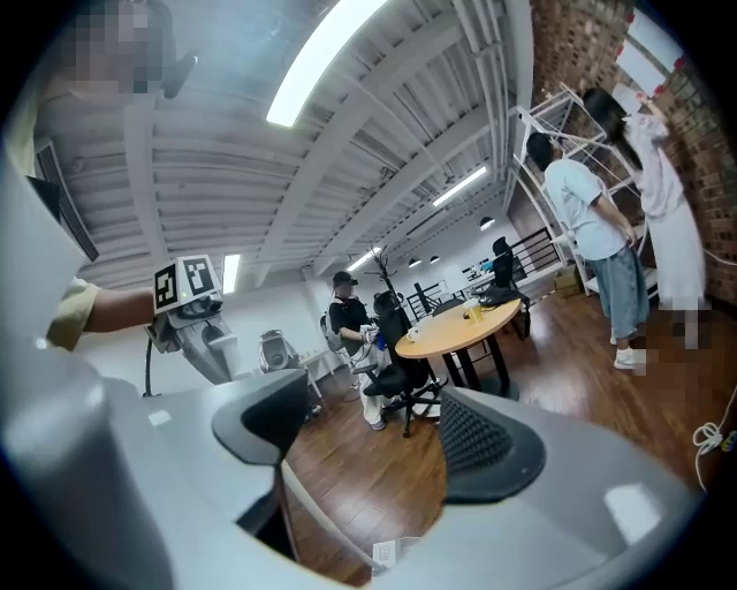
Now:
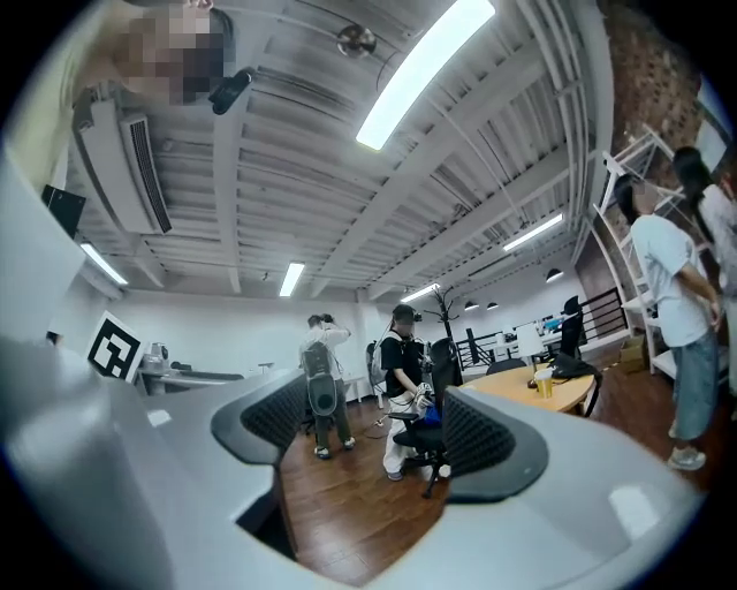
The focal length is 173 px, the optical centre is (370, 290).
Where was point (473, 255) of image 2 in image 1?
[407, 214]
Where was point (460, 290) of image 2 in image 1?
[401, 250]
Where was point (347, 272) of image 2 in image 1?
[286, 253]
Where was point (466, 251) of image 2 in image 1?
[400, 212]
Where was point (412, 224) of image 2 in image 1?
[341, 192]
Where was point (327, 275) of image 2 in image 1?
[267, 261]
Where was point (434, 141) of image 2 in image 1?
[350, 109]
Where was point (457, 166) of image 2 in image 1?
[377, 130]
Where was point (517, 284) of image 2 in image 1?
[452, 235]
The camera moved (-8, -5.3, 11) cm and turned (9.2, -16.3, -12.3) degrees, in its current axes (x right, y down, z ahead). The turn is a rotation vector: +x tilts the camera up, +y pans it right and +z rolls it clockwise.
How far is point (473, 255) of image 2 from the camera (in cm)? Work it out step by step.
In image 1: (407, 214)
Lens distortion: too large to triangulate
Estimated depth ≈ 398.0 cm
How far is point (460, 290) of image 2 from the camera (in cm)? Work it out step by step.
In image 1: (401, 250)
Lens distortion: small
With the camera's turn undone = (401, 250) rotated by (-9.2, 16.3, 12.3) degrees = (460, 289)
Parallax in y = 289 - 290 = -1 px, too small to triangulate
Estimated depth ≈ 483.8 cm
